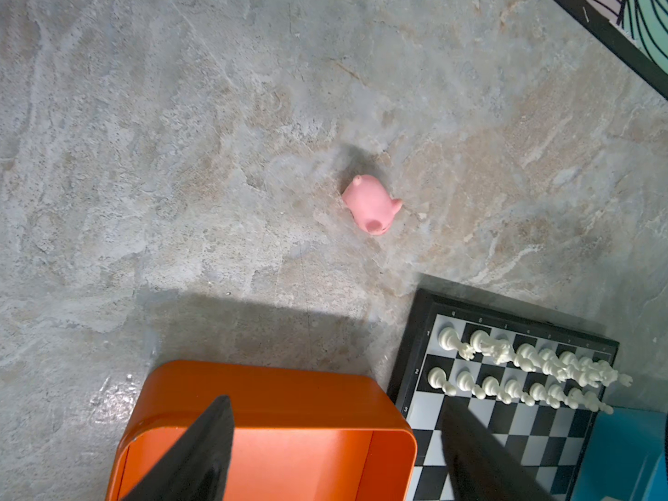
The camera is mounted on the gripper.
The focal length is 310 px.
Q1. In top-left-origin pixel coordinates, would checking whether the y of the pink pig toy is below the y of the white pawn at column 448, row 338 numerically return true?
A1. Yes

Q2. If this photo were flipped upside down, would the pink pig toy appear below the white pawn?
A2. Yes

